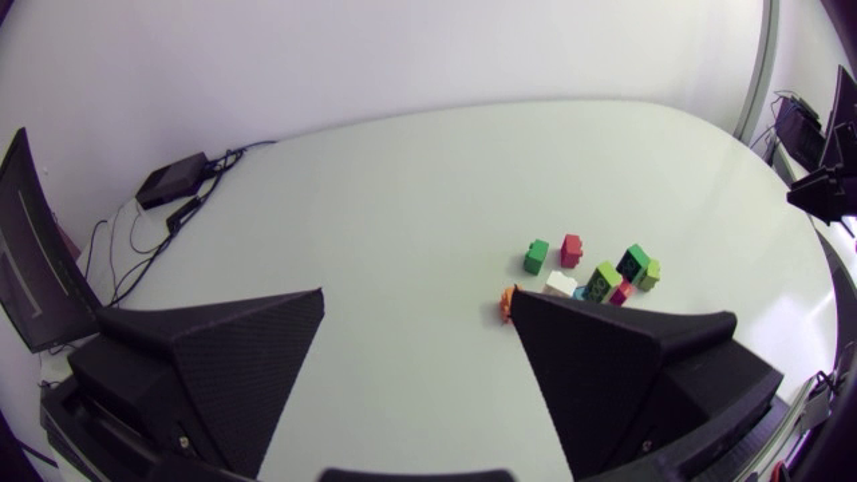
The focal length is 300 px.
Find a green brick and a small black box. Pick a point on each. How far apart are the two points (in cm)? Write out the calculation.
Green brick: at (533, 259), depth ≈ 34.7 cm
Small black box: at (174, 181), depth ≈ 57.8 cm
Offset across the image ≈ 75.0 cm
Depth offset = 57.8 - 34.7 = 23.1 cm
Total distance = sqrt(offset across the image^2 + depth offset^2) = sqrt(75.0^2 + 23.1^2) = 78.5 cm
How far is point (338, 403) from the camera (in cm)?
28.1
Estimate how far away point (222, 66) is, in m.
0.544
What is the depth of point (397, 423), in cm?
26.1
